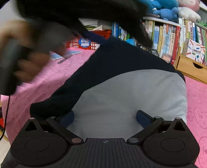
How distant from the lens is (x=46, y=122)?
0.245 feet

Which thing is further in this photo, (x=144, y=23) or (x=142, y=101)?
(x=144, y=23)

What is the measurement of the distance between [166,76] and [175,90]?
3.9 centimetres

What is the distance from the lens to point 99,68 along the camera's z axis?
0.589ft

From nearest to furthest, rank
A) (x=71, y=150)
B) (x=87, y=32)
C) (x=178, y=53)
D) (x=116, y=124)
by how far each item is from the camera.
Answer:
(x=71, y=150), (x=116, y=124), (x=87, y=32), (x=178, y=53)

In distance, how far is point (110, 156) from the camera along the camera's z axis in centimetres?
4.2

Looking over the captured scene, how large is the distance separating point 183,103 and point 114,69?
0.147 meters

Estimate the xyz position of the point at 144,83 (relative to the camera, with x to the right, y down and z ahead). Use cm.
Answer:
(6.9, -1.0, 16.4)

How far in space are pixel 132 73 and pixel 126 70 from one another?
0.013 meters

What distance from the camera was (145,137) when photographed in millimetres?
58

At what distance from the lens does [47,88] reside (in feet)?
0.738

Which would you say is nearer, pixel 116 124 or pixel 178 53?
pixel 116 124

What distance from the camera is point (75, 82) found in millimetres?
164

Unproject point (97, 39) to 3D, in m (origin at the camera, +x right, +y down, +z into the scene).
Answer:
(-0.017, -0.100, 0.176)

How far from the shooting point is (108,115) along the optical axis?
0.135 metres

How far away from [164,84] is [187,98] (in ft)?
0.463

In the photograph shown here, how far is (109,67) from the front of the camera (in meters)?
0.180

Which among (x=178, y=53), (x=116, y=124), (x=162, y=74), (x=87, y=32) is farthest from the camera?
(x=178, y=53)

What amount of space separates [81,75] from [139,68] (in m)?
0.114

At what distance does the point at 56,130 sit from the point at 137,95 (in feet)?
0.419

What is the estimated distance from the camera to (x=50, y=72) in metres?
0.305

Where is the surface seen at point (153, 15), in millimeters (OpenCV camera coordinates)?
(241, -370, 339)
